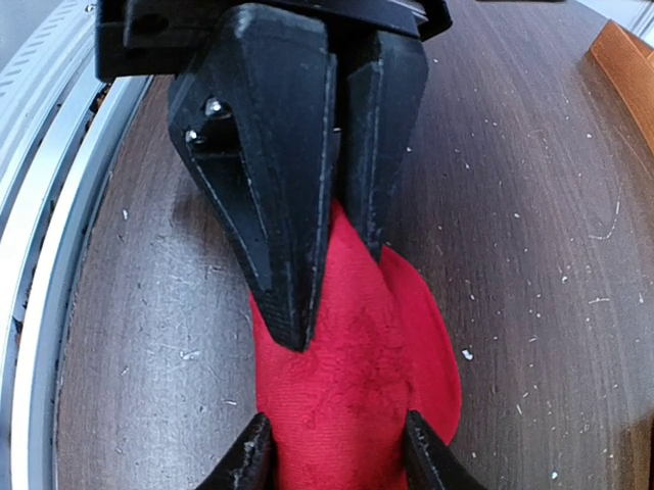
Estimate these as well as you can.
> depth of the red sock at <347, 379>
a. 5 cm
b. 7 cm
b. 7 cm
> What's the depth of pixel <546, 266> in this frame?
a. 2 cm
b. 14 cm
c. 4 cm
d. 7 cm
b. 14 cm
> Is pixel <435, 348> or is pixel <480, 262> the farther one from the camera?
a. pixel <480, 262>
b. pixel <435, 348>
a. pixel <480, 262>
